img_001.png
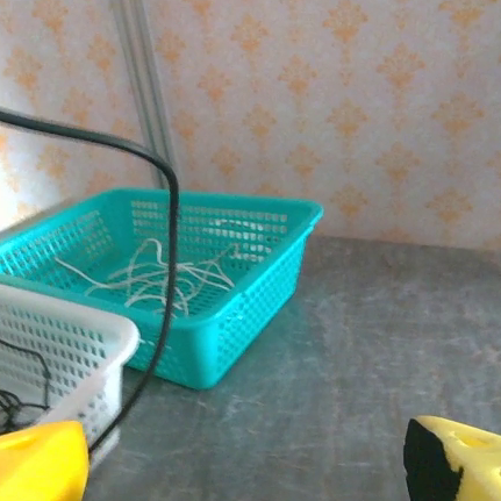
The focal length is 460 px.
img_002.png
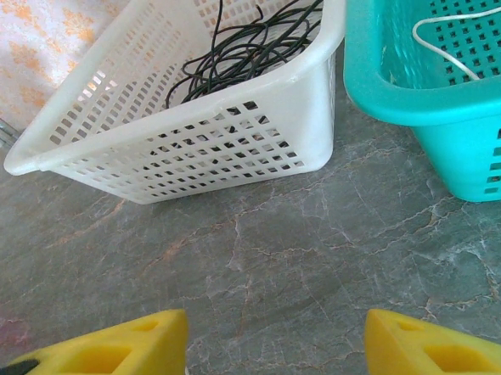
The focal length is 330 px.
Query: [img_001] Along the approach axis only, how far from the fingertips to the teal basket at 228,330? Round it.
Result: 28 cm.
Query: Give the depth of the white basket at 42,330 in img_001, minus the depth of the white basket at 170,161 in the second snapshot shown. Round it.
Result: 19 cm.
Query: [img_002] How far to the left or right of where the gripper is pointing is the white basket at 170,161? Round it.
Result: Left by 7 cm.
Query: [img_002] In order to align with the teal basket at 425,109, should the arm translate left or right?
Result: Right.
